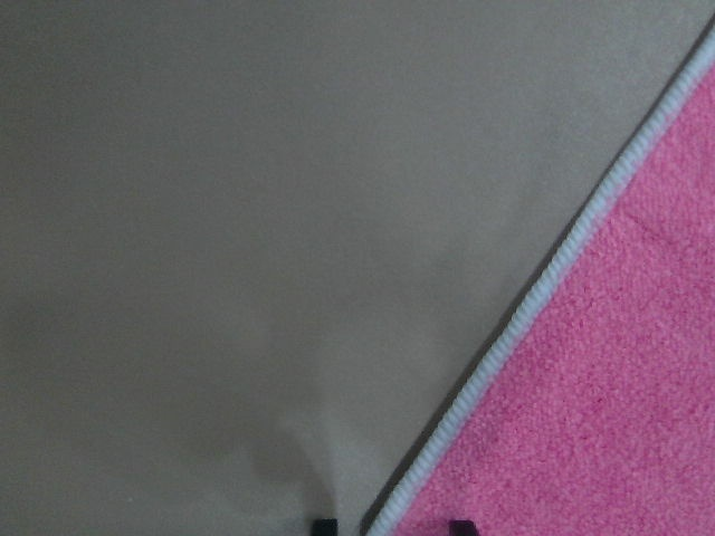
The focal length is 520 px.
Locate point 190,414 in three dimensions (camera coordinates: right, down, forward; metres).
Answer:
(-0.048, 0.041, 0.149)

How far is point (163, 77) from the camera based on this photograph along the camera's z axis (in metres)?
0.137

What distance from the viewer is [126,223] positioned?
0.141m

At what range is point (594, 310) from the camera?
15.3 centimetres

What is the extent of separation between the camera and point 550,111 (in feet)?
0.491

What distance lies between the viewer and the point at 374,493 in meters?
0.158

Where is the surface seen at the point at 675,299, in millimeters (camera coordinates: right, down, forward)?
(94, 9, 153)

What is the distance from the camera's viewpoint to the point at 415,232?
0.150 metres

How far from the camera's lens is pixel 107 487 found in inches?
5.85

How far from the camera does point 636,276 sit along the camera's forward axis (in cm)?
15.4

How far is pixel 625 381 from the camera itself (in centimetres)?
15.4

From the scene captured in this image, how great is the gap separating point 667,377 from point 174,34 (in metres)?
0.170

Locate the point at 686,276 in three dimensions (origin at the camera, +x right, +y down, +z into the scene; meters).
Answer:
(0.097, 0.002, 0.152)

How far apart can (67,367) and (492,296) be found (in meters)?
0.122

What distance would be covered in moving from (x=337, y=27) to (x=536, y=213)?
77mm

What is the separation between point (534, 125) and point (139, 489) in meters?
0.155

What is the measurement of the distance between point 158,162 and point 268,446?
86mm

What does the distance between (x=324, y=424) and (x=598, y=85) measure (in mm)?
127
